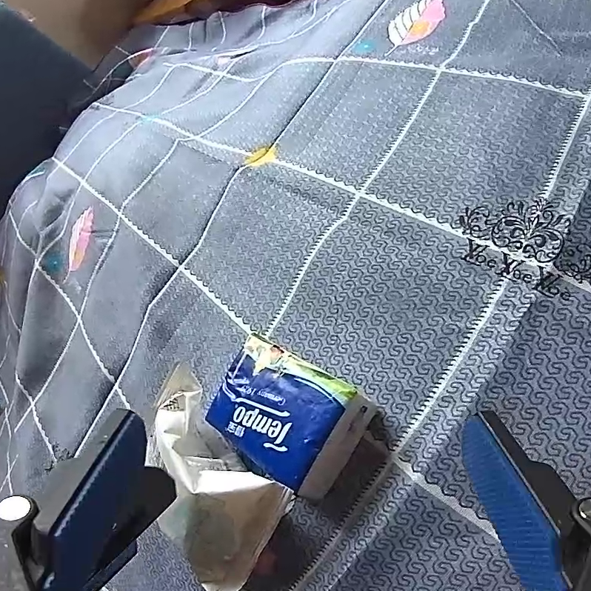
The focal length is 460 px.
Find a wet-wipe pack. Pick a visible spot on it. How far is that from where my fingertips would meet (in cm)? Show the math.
Where the fingertips would meet: at (306, 413), depth ≈ 12.9 cm
Wet-wipe pack: at (295, 420), depth ≈ 19.1 cm
Forward = object depth - fingertip depth = 19.1 - 12.9 = 6.2 cm
Right of the fingertips ≈ -0.4 cm
Down from the fingertips ≈ 2.0 cm
Straight-line distance = √(forward² + right² + down²) = √(6.2² + (-0.4)² + 2.0²) = 6.5 cm
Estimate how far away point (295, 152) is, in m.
0.314
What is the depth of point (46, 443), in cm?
35.1
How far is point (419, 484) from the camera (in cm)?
17.2
